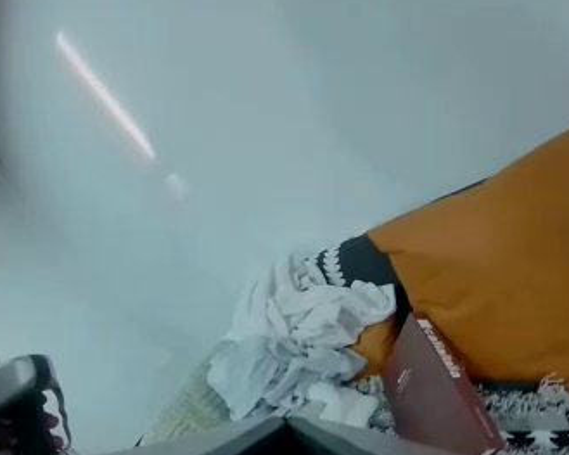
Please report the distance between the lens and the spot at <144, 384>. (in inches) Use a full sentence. The camera sees the spot at <144, 384> at a depth of 48.1 in.
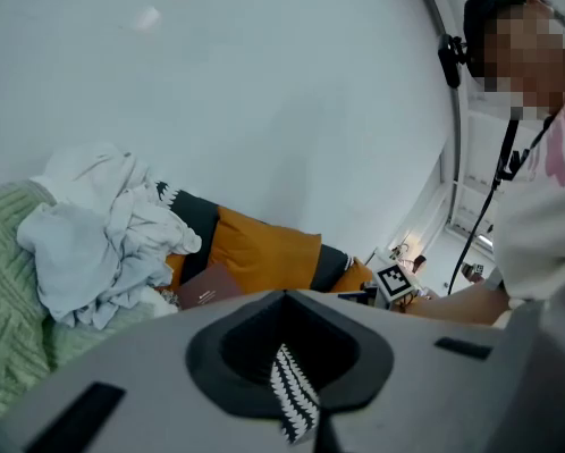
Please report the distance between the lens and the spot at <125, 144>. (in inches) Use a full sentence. The camera sees the spot at <125, 144> at a depth of 13.0 in.
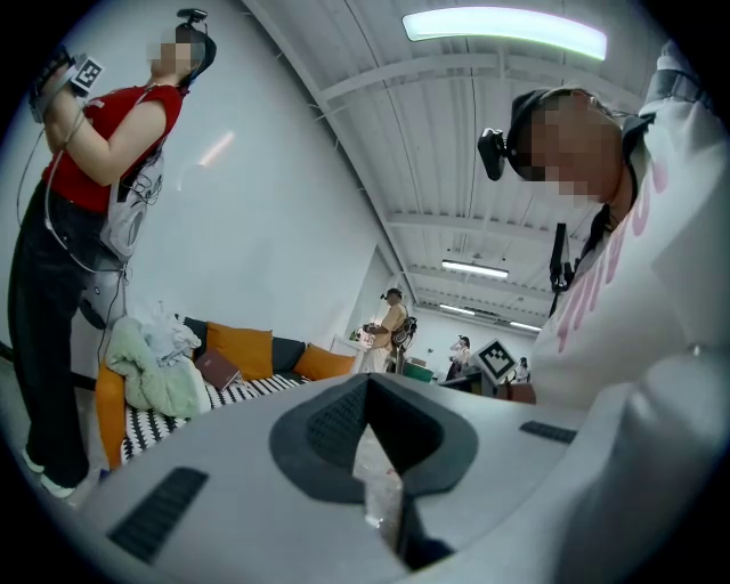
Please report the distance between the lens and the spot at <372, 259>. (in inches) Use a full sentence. The camera sees the spot at <372, 259> at a depth of 121.1 in.
